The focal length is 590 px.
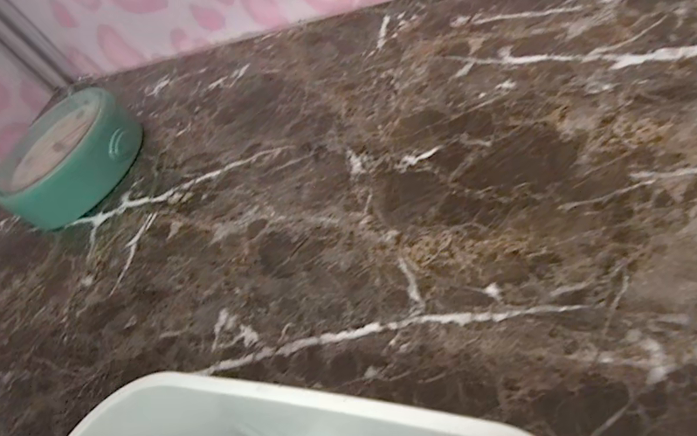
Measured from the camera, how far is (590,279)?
25.2cm

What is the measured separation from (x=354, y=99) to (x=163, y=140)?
0.678ft

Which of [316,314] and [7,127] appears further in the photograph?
[7,127]

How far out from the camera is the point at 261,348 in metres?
0.35

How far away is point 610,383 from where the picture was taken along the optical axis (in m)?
0.22

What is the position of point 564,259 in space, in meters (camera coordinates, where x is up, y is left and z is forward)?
(-0.018, -0.103, 0.267)

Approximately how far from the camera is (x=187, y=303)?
0.41m

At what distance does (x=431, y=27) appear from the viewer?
0.46m

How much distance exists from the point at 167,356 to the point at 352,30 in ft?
0.93

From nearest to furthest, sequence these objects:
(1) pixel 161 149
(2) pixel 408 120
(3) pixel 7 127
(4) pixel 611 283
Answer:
(4) pixel 611 283 < (2) pixel 408 120 < (1) pixel 161 149 < (3) pixel 7 127

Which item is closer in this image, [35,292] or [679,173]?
[679,173]

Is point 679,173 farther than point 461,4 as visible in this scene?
No

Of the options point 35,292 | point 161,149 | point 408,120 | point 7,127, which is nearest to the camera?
point 408,120

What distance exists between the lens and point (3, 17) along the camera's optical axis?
2.590ft

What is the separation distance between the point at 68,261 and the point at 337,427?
0.38 meters

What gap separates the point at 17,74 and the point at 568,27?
682 millimetres

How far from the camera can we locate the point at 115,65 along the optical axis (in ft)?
2.63

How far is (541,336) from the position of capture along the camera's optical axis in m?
0.25

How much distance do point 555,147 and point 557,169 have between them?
0.02 metres

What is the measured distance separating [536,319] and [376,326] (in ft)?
0.29

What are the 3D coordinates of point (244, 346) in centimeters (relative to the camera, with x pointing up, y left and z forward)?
(-7.1, 5.8, 35.8)

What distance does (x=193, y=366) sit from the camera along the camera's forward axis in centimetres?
37.1

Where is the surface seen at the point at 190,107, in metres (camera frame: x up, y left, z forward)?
(0.087, 0.133, 0.594)
